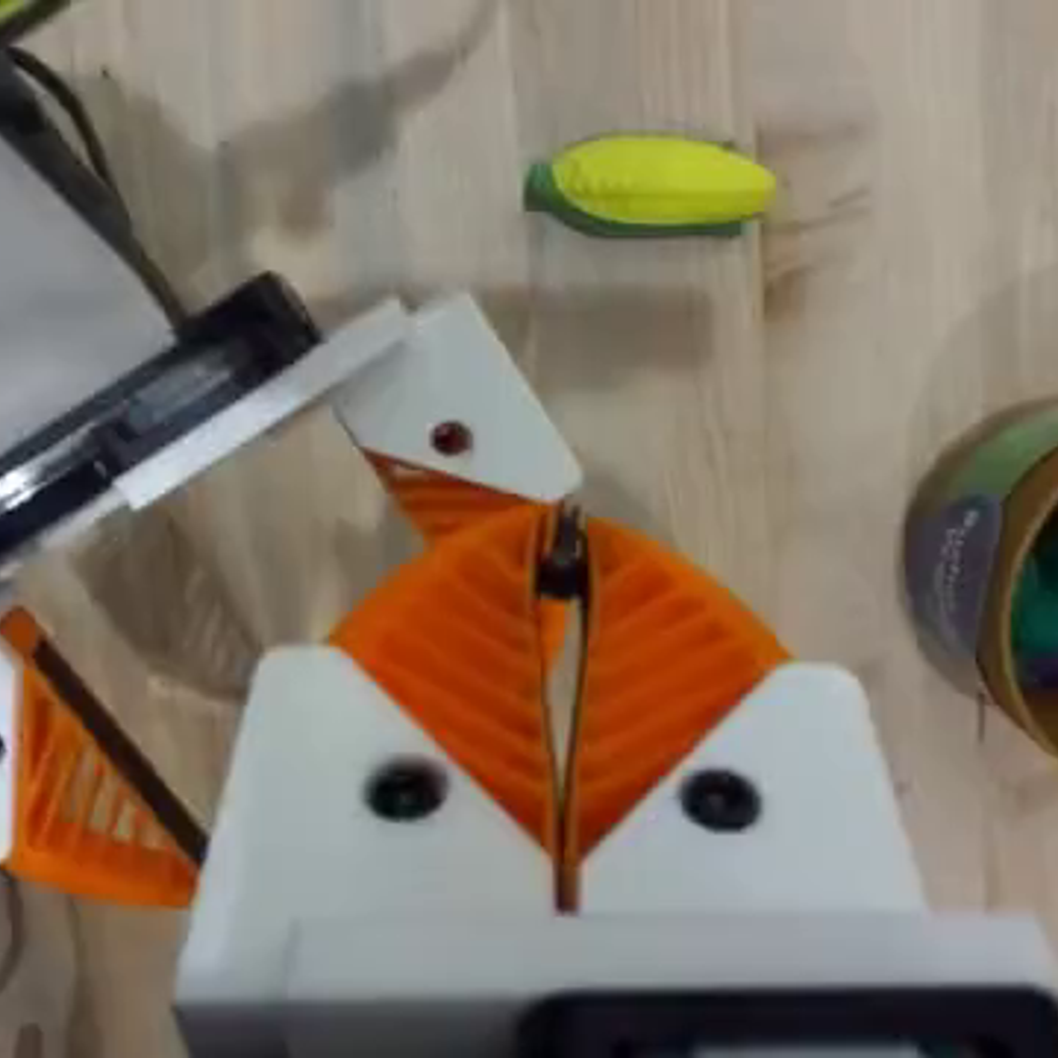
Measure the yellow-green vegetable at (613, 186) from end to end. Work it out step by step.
True span ≈ 9.2 cm
Opposite edges: (524, 186), (774, 186)
Span in pixels = 774 - 524 = 250 px
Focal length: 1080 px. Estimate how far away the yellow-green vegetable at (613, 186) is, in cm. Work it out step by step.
Distance from the camera = focal length × true span / span in pixels = 1080 × 9.2 / 250 = 39.7 cm
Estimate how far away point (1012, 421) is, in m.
0.44
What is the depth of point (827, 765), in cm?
14.0
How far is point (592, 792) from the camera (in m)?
0.14
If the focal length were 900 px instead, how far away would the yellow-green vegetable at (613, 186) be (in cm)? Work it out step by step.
Distance from the camera = focal length × true span / span in pixels = 900 × 9.2 / 250 = 33.1 cm
